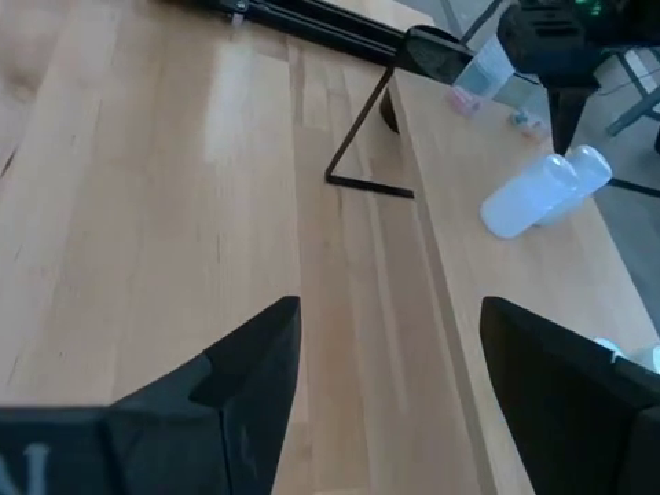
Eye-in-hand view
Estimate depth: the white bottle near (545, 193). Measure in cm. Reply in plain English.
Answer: Roughly 28.1 centimetres from the viewpoint.
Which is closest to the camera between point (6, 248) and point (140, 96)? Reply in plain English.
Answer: Closer: point (6, 248)
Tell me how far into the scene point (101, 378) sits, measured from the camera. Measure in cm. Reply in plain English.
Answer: Around 30.6 centimetres.
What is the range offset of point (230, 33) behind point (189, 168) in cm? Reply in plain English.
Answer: 12.4 centimetres behind.
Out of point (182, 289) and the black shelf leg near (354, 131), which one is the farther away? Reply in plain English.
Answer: My answer is the black shelf leg near (354, 131).
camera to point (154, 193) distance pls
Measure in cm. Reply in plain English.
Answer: Approximately 39.4 centimetres.
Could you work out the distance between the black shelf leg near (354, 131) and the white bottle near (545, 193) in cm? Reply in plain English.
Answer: My estimate is 20.4 centimetres.
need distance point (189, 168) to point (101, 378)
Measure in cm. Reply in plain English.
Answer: I get 20.2 centimetres.
